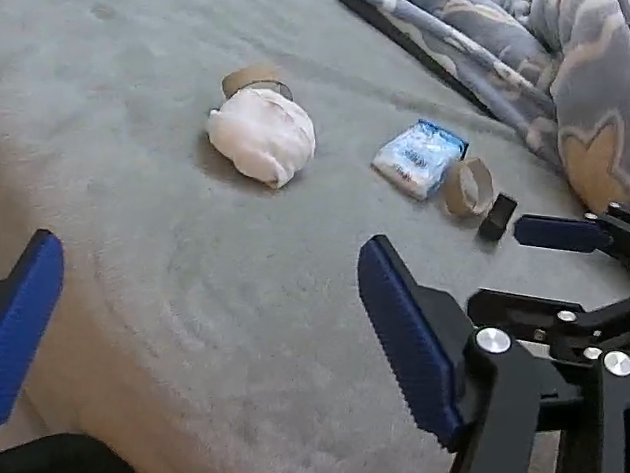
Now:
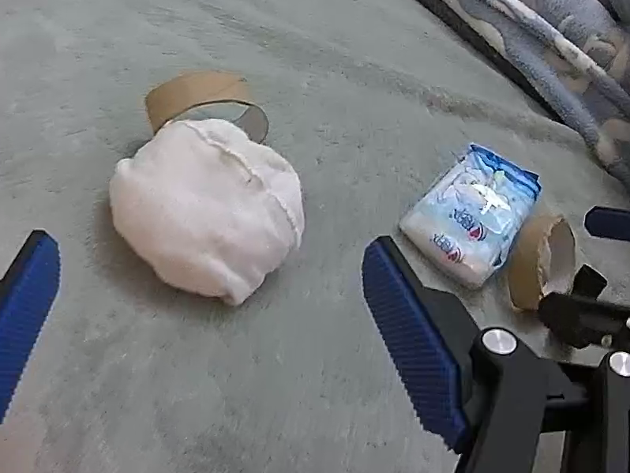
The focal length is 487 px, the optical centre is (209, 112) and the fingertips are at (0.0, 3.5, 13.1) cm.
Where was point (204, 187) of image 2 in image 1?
[262, 119]
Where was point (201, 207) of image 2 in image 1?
[261, 129]
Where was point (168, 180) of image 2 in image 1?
[243, 116]
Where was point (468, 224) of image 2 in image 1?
[414, 158]
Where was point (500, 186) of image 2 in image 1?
[436, 140]
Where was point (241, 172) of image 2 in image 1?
[281, 113]
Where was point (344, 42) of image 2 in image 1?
[338, 63]
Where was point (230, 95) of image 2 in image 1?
[272, 77]
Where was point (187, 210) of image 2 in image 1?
[254, 130]
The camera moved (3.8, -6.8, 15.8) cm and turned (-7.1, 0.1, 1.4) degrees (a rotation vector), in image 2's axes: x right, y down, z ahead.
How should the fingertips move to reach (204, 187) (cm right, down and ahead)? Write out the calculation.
Match in image 1: (262, 119)
Lens distortion: small
Corrected for the turn = (262, 119) rotated by (7.1, -0.1, -1.4) degrees = (261, 57)
Disparity in y = 57 - 187 = -130 px
Pixels from centre = 57 - 112 = -55 px
Depth = (focal length * move down - pixels from centre * move ahead) / disparity = (487 * (-6.8) - (-55) * 15.8) / (-130) = (-3311.6 - (-869)) / (-130) = -2442.6 / (-130) = 18.8 cm
Right of the camera = (x - centre x) * depth / focal length = (204 - 209) * 18.8 / 487 = -0.2 cm
Down from the camera = (y - centre y) * depth / focal length = (187 - 112) * 18.8 / 487 = 2.9 cm
From the fingertips = (right, down, depth) - fingertips = (-0.2, 2.9, 18.8) - (0.0, 3.5, 13.1) = (-0.2, -0.6, 5.7) cm
Is that point where the fingertips would close? no
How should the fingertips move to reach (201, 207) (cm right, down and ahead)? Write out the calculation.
Match in image 1: (261, 129)
Lens distortion: small
Corrected for the turn = (261, 129) rotated by (7.1, -0.1, -1.4) degrees = (260, 67)
Disparity in y = 67 - 207 = -140 px
Pixels from centre = 67 - 112 = -45 px
Depth = (focal length * move down - pixels from centre * move ahead) / disparity = (487 * (-6.8) - (-45) * 15.8) / (-140) = (-3311.6 - (-711)) / (-140) = -2600.6 / (-140) = 18.6 cm
Right of the camera = (x - centre x) * depth / focal length = (201 - 209) * 18.6 / 487 = -0.3 cm
Down from the camera = (y - centre y) * depth / focal length = (207 - 112) * 18.6 / 487 = 3.6 cm
From the fingertips = (right, down, depth) - fingertips = (-0.3, 3.6, 18.6) - (0.0, 3.5, 13.1) = (-0.3, 0.1, 5.5) cm
Is that point where the fingertips would close? no
